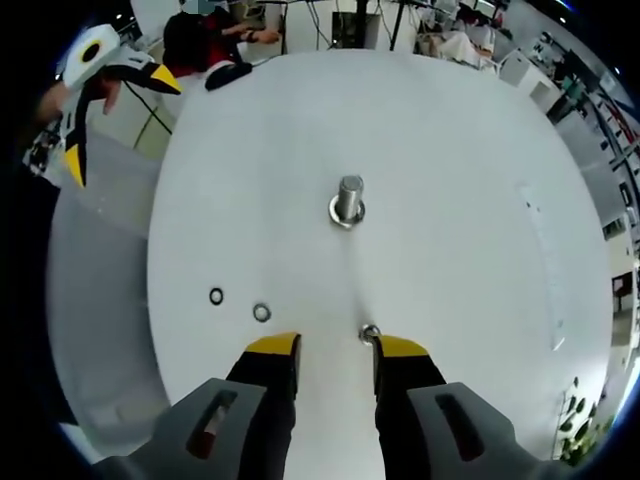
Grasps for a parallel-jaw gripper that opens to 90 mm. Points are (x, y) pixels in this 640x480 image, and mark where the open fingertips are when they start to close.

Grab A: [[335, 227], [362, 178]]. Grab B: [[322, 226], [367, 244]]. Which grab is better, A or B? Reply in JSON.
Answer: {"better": "A", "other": "misses"}

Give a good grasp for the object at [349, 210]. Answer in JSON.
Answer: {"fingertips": [[326, 197], [370, 205]]}

